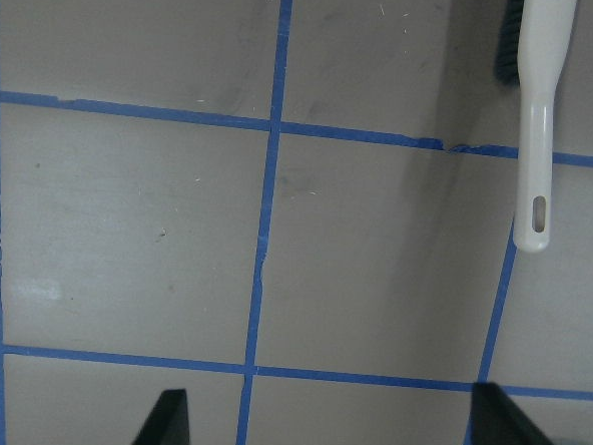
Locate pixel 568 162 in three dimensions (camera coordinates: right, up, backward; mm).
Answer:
(252, 55, -435)

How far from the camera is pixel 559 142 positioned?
0.430 m

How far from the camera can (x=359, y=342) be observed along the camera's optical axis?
462mm

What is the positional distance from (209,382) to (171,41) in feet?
1.057

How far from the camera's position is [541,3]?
1.163 feet

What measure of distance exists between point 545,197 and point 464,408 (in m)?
0.247

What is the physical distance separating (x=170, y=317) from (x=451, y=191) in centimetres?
29.2

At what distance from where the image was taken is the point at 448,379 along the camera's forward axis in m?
0.475

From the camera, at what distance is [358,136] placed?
1.379 ft

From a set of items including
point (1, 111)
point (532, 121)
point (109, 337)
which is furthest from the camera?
point (109, 337)

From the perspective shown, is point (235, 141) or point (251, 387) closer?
point (235, 141)

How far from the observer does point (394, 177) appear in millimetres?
430

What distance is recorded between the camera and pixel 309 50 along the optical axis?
1.324 feet

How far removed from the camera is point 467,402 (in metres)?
0.482

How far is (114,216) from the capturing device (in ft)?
1.395

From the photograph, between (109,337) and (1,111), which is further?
(109,337)

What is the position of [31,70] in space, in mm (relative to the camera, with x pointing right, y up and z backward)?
(-227, 130, -396)

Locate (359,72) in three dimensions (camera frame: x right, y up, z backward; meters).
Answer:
(0.055, 0.131, -0.409)

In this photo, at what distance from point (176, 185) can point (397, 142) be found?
0.204 metres

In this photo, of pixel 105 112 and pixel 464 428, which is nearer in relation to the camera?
pixel 105 112

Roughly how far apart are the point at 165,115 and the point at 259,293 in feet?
0.605

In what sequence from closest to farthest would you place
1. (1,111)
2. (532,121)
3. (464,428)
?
1. (532,121)
2. (1,111)
3. (464,428)

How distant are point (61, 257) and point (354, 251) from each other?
27.4 cm
